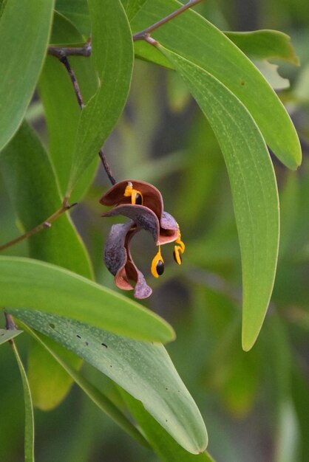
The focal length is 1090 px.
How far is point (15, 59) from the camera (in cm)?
29.5
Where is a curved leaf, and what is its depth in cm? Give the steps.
Pixel: (242, 188)
Edges: (198, 66), (253, 343)
Size in the image = sqrt((253 - 198)^2 + (343 - 66)^2) = 282 px
True size ≈ 8.3 cm
Depth = focal length * true size / size in the image = 1090 * 8.3 / 282 = 32.1 cm
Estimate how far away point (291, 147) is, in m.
0.34
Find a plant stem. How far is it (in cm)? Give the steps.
Pixel: (82, 105)
Edges: (60, 49), (113, 184)
Size in the image = sqrt((113 - 60)^2 + (184 - 49)^2) = 145 px
True size ≈ 4.6 cm
Depth = focal length * true size / size in the image = 1090 * 4.6 / 145 = 34.6 cm
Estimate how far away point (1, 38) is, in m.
0.29
